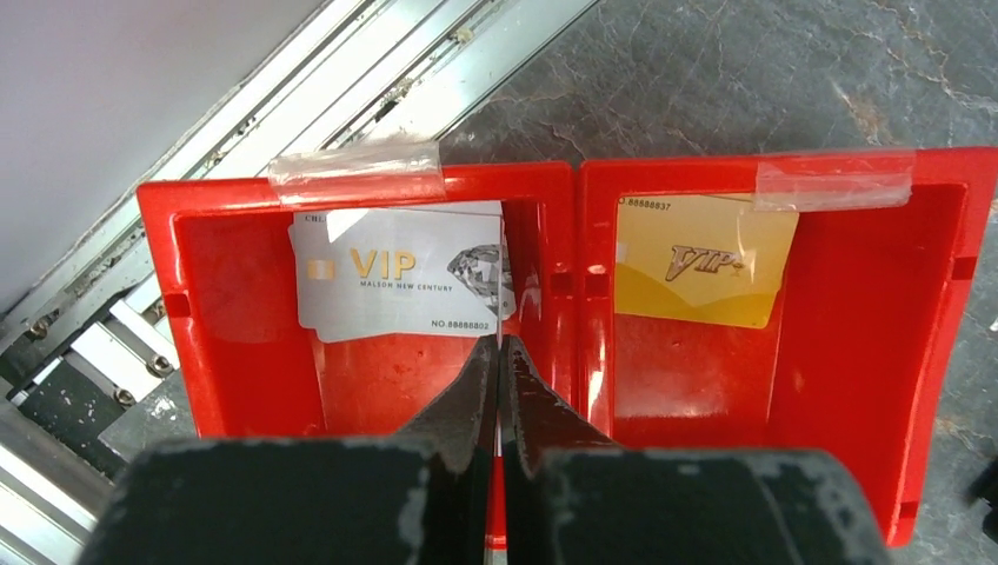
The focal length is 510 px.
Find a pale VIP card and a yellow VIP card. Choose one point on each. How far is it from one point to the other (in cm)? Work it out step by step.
Pale VIP card: at (406, 276), depth ≈ 21.4 cm
Yellow VIP card: at (702, 247), depth ≈ 21.1 cm
Difference across the image ≈ 12.4 cm
Depth difference = 21.4 - 21.1 = 0.3 cm
Total distance = √(difference across the image² + depth difference²) = √(12.4² + 0.3²) = 12.4 cm
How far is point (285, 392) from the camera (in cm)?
20.1
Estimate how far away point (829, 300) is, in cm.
20.0
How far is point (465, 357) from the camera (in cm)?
23.4
